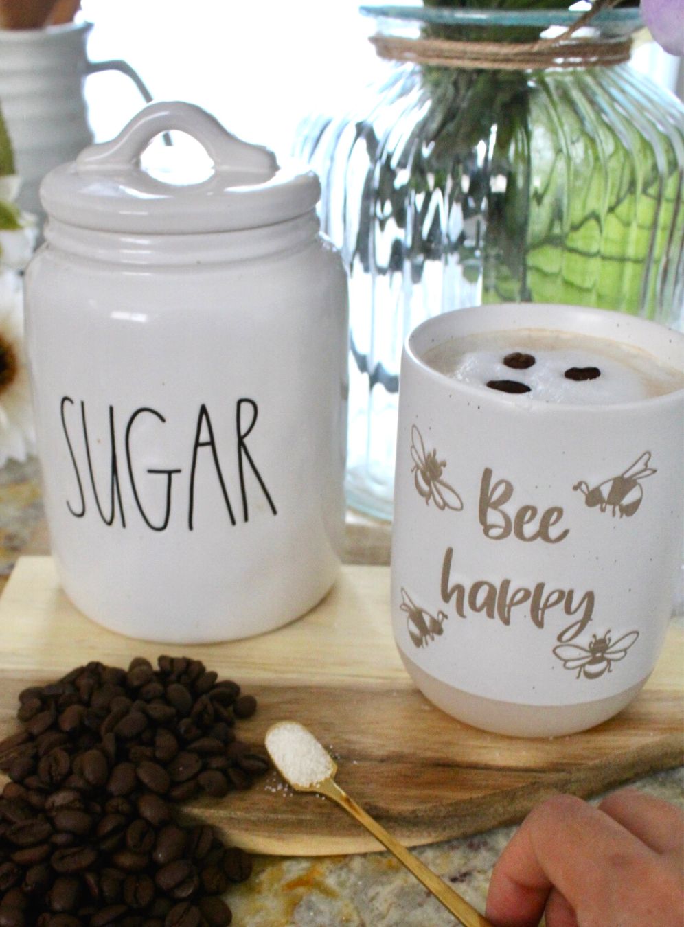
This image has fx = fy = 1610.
Could you check if the speckled mug base is closer to the camera than 30cm? True or false?

False.

I'd like to know the distance between the white ceramic sugar canister at x=189, y=388 and the speckled mug base at x=514, y=712. No need to be exact.

14cm.

For this image, determine the depth of the canister lid. No need to be exact.

49cm.

What's the distance between the point at x=527, y=314 and the canister lid at x=174, y=206? No need to be exact.

11cm.

